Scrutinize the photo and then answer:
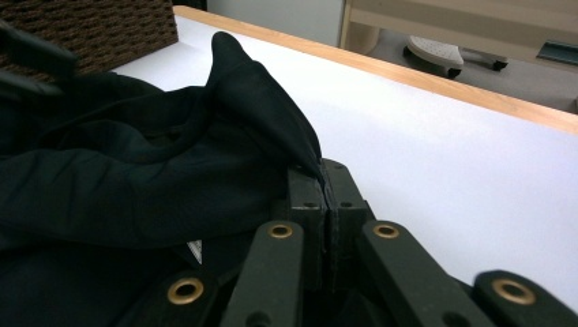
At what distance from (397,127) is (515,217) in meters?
0.139

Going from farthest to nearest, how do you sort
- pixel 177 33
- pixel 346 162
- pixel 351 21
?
pixel 351 21 > pixel 177 33 > pixel 346 162

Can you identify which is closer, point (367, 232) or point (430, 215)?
point (367, 232)

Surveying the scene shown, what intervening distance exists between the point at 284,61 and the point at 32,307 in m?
0.385

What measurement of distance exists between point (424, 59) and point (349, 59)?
58.35 inches

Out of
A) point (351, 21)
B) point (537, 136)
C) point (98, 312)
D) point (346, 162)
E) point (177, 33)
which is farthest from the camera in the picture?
point (351, 21)

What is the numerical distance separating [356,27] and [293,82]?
1.358 metres

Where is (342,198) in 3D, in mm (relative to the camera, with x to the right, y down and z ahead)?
(15, 10, 84)

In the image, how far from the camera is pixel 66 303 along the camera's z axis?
0.558ft

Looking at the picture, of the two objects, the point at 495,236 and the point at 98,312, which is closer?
the point at 98,312

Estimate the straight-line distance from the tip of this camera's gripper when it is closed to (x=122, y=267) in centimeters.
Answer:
14.8

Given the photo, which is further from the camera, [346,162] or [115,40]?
[115,40]

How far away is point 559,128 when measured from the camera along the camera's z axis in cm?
37.3

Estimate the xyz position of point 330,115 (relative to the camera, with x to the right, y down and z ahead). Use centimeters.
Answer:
(4.9, -5.6, 34.6)

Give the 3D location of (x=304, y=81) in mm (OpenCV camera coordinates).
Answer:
(22, -111, 402)

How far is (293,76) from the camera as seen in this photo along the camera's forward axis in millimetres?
410

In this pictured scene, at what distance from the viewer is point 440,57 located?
165.4 cm

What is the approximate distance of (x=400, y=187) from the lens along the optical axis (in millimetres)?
267

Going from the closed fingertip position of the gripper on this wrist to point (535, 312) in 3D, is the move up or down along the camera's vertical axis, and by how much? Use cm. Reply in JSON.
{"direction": "down", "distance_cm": 1.8}

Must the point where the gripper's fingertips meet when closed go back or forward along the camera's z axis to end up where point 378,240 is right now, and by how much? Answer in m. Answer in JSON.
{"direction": "back", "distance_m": 0.047}

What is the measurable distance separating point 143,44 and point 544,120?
0.563 m

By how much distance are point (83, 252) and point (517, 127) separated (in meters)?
0.432

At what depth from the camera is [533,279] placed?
0.678 feet

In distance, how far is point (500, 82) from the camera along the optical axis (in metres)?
1.667

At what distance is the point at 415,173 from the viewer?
11.02 inches

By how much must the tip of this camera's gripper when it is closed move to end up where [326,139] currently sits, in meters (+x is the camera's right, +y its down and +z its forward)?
(0.031, -0.031, 0.201)

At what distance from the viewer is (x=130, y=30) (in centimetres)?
40.9
